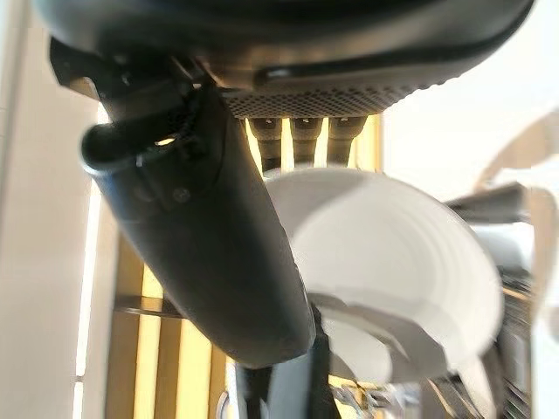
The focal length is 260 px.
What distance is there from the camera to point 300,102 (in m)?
0.07

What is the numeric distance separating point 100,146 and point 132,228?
0.063 ft

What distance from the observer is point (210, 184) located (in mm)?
57

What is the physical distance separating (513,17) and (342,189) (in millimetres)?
111

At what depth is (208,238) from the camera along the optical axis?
61 mm

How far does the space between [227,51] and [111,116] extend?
28 mm

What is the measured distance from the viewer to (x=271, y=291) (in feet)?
0.25

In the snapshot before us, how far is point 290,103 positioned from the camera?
7.3 centimetres

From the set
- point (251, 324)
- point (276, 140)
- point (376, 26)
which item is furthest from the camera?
point (276, 140)

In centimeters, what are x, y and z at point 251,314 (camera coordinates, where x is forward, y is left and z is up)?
(7.7, 0.8, -2.8)

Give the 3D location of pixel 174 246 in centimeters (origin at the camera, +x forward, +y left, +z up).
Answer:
(6.2, 2.5, -0.7)

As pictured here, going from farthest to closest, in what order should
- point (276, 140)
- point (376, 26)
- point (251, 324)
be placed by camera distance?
point (276, 140), point (251, 324), point (376, 26)

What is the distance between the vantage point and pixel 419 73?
5.6cm

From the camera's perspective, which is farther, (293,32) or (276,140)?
(276,140)

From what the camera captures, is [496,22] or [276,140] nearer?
[496,22]

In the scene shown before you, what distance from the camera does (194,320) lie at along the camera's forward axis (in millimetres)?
79

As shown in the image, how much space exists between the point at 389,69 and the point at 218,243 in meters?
0.05

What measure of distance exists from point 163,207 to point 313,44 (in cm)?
4.5

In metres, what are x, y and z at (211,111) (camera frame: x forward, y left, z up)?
(0.055, 0.014, 0.023)

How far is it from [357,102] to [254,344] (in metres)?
0.08

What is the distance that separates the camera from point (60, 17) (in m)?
0.04

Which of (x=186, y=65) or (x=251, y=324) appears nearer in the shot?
(x=186, y=65)

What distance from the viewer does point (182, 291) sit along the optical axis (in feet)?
0.23
